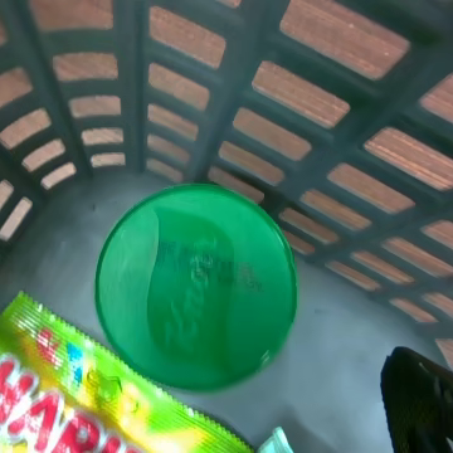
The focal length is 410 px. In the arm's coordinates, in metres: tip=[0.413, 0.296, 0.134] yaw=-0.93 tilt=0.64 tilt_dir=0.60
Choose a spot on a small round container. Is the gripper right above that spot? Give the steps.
Small round container: pixel (196, 277)
Spot straight below the gripper: (168, 354)
Offset right in the picture ≈ 0.009 m
Offset up in the picture ≈ 0.023 m
Picture right, in the arm's axes = (cos(yaw), sin(yaw)) = (cos(-0.93), sin(-0.93)) = (0.598, -0.802)
Picture up, in the arm's axes = (-sin(yaw), cos(yaw)) = (0.802, 0.598)
Move = offset right × picture right + offset up × picture up = 0.009 × (0.598, -0.802) + 0.023 × (0.802, 0.598) = (0.024, 0.007) m
New position = tip + move = (0.413, 0.296) + (0.024, 0.007) = (0.437, 0.303) m
Distance to move = √(0.024² + 0.007²) = 0.025 m
Lined up (within 0.02 m)? 0.025 ≥ 0.02, so no
